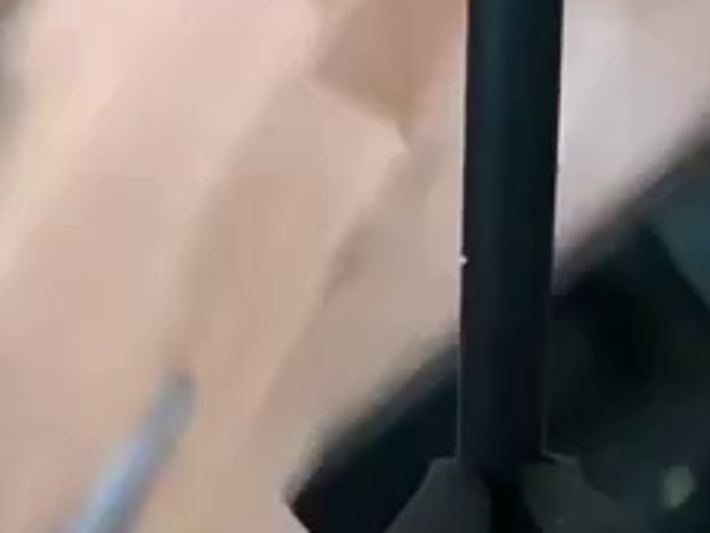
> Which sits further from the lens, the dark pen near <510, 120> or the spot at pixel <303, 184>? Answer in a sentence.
The spot at pixel <303, 184>, it's more distant.
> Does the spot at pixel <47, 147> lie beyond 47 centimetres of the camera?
no
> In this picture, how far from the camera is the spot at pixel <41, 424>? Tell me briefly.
Somewhere near 32.1 centimetres.
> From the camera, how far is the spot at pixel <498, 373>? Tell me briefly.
Estimated at 10.4 centimetres.
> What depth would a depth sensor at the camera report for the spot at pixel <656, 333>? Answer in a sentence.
I'd estimate 31.2 centimetres.
